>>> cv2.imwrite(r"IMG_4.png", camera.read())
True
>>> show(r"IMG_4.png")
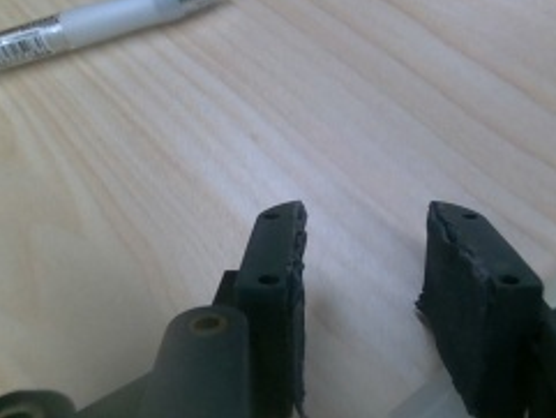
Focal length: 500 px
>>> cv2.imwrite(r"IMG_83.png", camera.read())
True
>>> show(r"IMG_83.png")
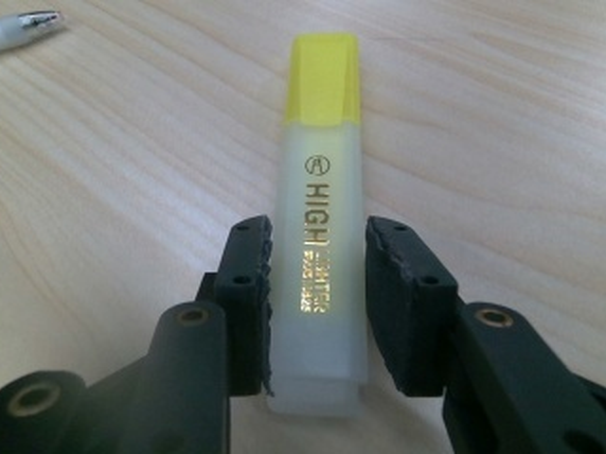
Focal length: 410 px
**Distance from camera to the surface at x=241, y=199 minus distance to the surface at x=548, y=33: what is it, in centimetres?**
Estimated -2.7 cm.

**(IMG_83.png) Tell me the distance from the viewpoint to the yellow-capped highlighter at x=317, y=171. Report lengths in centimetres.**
About 10.7 cm from the camera.

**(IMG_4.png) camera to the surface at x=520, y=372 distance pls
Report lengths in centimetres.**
Roughly 7.2 cm from the viewpoint.

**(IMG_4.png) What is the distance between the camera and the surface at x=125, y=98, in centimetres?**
It's 16.0 cm away.

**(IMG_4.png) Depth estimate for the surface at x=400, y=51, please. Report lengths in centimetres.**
Maybe 14.4 cm.

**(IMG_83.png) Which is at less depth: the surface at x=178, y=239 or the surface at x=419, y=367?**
Pretty sure it's the surface at x=419, y=367.

